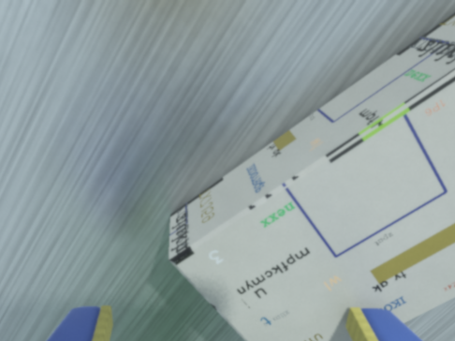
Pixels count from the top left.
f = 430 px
Using the camera on the wrist, should the hand be nudged up or down to point right at the box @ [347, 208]?
Go up.
Horizontal alignment with the box requires moving which way, left or right?
My answer: right.
sideways move needed to align with point [152, 186] in mm?
About 18 millimetres left, I think.
Looking at the wrist camera feed, what's the up/down separation between point [152, 186] and the gripper's pointing line in mm?
21 millimetres up in the tool frame.
For point [330, 48], what's the left/right correction for the gripper in mm?
About 20 millimetres right.
